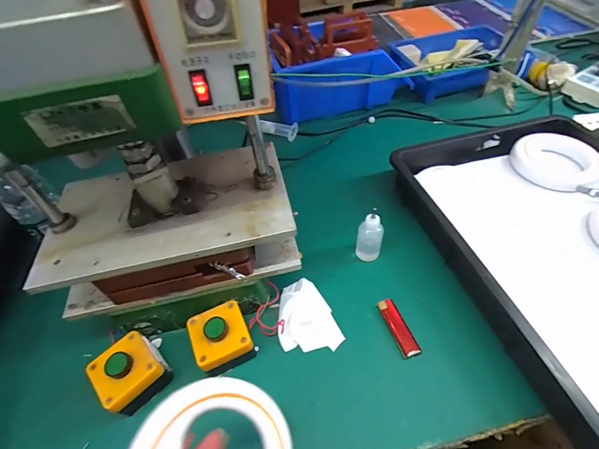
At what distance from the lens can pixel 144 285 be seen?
0.40 metres

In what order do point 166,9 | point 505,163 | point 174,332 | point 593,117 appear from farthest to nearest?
point 593,117 → point 505,163 → point 174,332 → point 166,9

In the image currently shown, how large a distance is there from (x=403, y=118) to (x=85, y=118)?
0.69 metres

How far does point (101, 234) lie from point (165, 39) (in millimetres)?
264

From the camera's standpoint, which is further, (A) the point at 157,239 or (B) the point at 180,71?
(A) the point at 157,239

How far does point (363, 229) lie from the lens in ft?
1.60

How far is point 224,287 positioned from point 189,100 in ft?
0.80

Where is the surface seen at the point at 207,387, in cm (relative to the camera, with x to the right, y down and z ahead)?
(-8.1, 14.4, 29.1)

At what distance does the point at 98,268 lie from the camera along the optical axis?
14.50 inches

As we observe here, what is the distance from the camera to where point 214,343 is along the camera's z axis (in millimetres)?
409

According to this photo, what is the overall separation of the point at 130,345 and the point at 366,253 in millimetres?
348

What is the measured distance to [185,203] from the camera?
15.79 inches

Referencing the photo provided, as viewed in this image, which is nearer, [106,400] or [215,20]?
[215,20]

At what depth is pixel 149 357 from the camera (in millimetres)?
397

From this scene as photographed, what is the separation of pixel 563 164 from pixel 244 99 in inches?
22.82

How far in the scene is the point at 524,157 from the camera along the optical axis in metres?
0.59

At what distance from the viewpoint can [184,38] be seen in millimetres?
235

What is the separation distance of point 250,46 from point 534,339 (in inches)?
16.06

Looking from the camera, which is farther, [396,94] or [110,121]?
[396,94]

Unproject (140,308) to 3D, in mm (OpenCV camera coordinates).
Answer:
(-202, 107, 421)

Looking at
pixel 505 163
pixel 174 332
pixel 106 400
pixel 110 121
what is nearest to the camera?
pixel 110 121

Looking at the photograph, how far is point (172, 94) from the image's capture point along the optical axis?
0.854ft

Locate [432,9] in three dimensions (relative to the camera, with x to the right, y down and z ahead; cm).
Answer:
(44.9, -72.9, 111.8)
